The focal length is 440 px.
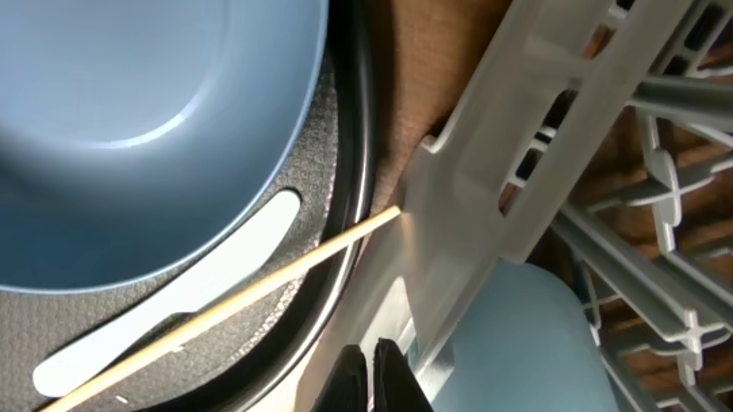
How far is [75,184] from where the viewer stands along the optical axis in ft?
0.610

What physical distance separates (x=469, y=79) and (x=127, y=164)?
0.148 metres

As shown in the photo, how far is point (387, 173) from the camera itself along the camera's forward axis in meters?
0.191

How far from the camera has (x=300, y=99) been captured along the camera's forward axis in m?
0.130

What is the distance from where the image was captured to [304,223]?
194 millimetres

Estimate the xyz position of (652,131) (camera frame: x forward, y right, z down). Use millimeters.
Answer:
(171, 112, -29)

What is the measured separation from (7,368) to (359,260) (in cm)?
19.9

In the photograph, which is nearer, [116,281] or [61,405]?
[116,281]

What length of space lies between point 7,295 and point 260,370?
129 millimetres

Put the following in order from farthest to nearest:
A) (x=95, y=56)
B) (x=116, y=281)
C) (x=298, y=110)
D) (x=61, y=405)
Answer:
(x=61, y=405), (x=95, y=56), (x=116, y=281), (x=298, y=110)

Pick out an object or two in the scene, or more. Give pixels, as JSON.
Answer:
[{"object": "light blue cup", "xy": [532, 368]}]

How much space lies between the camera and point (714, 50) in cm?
16.3

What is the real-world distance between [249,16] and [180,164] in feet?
0.216

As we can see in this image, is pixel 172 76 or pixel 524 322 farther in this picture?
pixel 172 76

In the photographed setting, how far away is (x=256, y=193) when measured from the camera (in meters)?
0.138

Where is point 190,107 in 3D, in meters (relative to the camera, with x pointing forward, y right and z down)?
(0.178, -0.072, -0.040)

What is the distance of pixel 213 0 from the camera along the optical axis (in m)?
0.164

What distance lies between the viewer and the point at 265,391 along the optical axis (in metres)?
0.206
